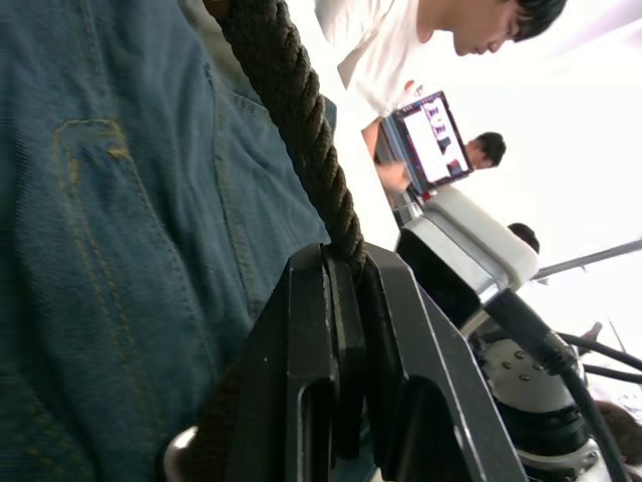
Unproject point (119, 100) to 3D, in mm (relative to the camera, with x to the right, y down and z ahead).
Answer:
(-91, -63, 181)

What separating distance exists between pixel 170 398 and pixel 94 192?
8.2cm

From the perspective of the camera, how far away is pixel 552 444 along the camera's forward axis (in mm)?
233

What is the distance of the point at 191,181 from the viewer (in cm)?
20.6

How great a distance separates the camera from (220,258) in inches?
8.05

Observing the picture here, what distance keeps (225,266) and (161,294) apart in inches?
1.93

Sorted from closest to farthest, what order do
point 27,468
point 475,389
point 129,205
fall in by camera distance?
point 475,389 < point 27,468 < point 129,205

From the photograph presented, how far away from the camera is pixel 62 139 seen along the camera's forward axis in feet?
0.479

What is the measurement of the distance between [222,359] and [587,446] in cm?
22.4

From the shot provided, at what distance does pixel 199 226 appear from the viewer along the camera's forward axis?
0.650 ft

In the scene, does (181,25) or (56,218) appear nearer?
(56,218)

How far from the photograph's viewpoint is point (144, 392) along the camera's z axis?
13.5 centimetres

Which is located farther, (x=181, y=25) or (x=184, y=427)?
(x=181, y=25)

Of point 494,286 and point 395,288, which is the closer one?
point 395,288

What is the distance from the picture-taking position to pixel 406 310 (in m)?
0.066

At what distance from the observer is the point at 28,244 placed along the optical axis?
0.121 metres

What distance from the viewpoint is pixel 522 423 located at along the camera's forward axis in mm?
232

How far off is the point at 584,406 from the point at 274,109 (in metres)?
0.155

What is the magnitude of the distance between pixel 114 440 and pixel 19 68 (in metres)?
0.134

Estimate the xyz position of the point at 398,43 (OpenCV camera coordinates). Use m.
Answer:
(0.186, -0.455, 0.918)

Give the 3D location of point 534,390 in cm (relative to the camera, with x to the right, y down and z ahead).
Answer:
(12.7, 8.9, 23.1)

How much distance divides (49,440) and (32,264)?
0.051 m

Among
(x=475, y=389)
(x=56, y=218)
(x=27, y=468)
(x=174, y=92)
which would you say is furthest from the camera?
(x=174, y=92)
